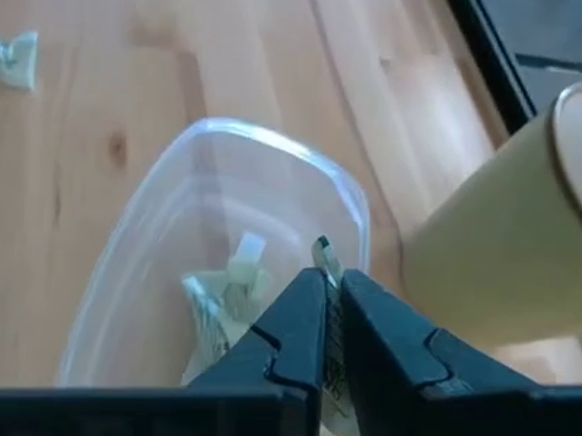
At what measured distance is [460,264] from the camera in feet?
0.703

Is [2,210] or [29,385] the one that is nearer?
[29,385]

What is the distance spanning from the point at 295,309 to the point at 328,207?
0.500 feet

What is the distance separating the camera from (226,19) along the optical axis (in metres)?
0.298

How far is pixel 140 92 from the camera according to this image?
0.252m

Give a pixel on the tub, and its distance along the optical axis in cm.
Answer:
(148, 282), 20.9 cm

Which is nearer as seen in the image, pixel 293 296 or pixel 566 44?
pixel 293 296

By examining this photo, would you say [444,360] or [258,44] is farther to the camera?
[258,44]

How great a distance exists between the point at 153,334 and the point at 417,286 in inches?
5.26

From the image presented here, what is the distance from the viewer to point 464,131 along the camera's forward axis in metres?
0.334

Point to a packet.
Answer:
[333, 346]

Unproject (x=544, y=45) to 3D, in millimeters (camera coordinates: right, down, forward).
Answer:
(1152, -781, 2121)

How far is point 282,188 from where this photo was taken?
257 mm

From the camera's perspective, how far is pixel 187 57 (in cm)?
27.3

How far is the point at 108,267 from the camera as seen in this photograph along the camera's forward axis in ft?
0.679

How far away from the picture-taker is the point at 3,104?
0.727 feet

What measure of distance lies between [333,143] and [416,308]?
0.106 metres

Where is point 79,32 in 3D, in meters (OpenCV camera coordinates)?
(-0.114, -0.100, 0.255)

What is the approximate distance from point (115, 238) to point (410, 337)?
0.493 feet
